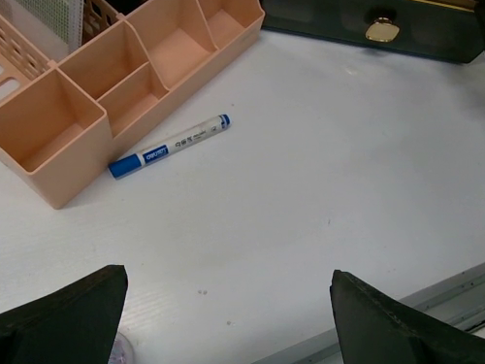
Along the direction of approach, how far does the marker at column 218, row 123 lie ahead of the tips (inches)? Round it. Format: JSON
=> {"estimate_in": 11}
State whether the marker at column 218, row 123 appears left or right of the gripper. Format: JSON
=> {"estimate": "left"}
